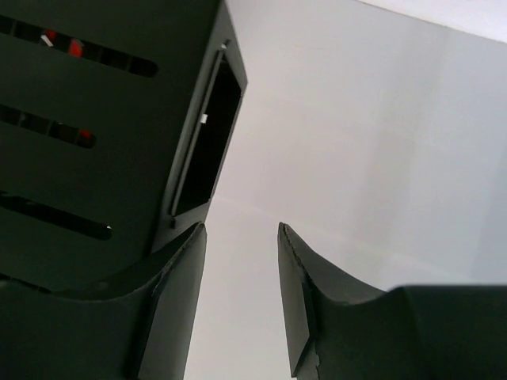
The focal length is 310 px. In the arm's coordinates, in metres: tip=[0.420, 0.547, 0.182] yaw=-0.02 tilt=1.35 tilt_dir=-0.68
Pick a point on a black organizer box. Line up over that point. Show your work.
Black organizer box: at (95, 158)
Where the gripper would land: (182, 212)
Offset right in the image ≈ 0.012 m (measured in the arm's xy plane; from this camera angle, the point appears left of the landing spot)
Offset up in the image ≈ 0.036 m
Image right, in the arm's axes = (cos(yaw), sin(yaw)) = (cos(-0.02), sin(-0.02)) = (1.000, -0.020)
Image up, in the arm's axes = (-sin(yaw), cos(yaw)) = (0.020, 1.000)
Move = offset right × image right + offset up × image up = 0.012 × (1.000, -0.020) + 0.036 × (0.020, 1.000) = (0.013, 0.036) m
Target = tip + move = (0.420, 0.547) + (0.013, 0.036) = (0.433, 0.583) m
Length of the move = √(0.013² + 0.036²) = 0.038 m
Lined up before moving (within 0.02 m)? 0.038 ≥ 0.02, so no
